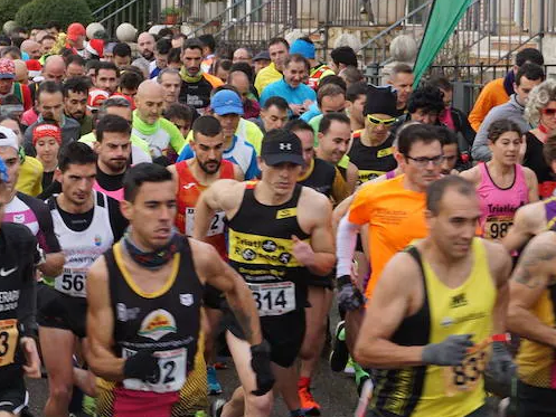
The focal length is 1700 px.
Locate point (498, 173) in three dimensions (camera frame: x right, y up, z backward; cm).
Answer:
(126, 20, -994)

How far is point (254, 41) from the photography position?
2993cm

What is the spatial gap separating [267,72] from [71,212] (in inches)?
325

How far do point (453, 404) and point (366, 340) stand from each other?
0.42 meters

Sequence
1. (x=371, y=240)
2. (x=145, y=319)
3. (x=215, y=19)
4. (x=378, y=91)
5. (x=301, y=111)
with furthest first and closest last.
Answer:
(x=215, y=19), (x=301, y=111), (x=378, y=91), (x=371, y=240), (x=145, y=319)

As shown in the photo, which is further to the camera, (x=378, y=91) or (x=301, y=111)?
(x=301, y=111)

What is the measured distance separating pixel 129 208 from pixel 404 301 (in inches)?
43.6

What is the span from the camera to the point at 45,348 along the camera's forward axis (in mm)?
8565

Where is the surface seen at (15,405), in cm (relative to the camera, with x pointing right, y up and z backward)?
(-105, -79, -676)

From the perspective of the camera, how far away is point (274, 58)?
685 inches

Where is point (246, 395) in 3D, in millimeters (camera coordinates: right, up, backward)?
(-142, -846, -7723)

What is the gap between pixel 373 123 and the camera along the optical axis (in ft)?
37.5

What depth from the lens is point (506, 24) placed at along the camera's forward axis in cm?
2291

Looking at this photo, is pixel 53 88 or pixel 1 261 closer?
pixel 1 261

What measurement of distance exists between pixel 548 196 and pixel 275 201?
127 inches

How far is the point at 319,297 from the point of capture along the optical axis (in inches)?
378

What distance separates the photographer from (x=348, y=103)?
1386cm

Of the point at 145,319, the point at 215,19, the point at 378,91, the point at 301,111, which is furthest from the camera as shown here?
the point at 215,19

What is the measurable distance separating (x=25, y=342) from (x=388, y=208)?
8.90ft

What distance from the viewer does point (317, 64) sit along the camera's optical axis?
23740mm

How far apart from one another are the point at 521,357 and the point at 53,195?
14.2 feet

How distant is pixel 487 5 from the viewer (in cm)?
2280

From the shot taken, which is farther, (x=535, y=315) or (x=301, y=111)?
(x=301, y=111)
